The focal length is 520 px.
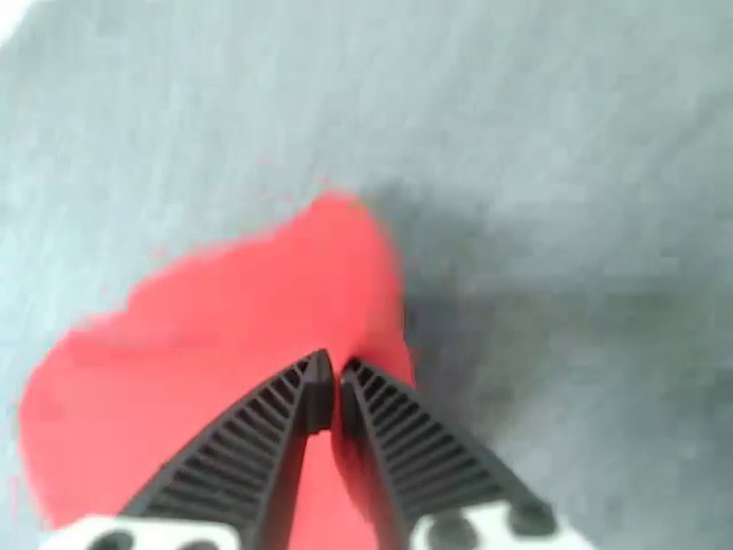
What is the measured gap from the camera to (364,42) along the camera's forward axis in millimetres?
326

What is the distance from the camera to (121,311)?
34.3 cm

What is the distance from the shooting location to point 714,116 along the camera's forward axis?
0.247 m

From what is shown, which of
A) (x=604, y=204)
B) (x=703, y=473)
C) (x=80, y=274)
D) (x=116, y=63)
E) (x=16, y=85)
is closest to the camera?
(x=703, y=473)

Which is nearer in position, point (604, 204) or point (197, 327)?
point (604, 204)

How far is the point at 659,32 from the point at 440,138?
121 millimetres

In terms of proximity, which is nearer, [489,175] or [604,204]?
[604,204]

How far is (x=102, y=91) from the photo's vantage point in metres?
0.405

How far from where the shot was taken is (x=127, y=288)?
1.134 feet

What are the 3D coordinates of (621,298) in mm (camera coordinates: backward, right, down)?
(-242, 119, 11)

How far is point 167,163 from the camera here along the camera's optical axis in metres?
0.362

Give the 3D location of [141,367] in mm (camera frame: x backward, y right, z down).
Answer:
(-291, -125, 51)

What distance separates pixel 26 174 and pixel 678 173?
1.479 feet

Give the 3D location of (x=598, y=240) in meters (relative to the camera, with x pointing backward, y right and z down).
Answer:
(-0.251, 0.113, -0.017)

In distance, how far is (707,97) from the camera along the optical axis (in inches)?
9.84

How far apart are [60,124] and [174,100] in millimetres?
113

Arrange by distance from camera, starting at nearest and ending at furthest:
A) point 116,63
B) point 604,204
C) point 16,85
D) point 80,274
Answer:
point 604,204, point 80,274, point 116,63, point 16,85

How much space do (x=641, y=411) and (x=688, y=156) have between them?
4.82 inches

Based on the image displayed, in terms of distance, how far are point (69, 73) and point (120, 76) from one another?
5.9 cm

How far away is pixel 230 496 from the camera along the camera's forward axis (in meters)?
0.083

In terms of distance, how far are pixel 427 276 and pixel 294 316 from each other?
7.3cm

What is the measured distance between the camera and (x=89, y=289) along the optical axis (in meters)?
0.357
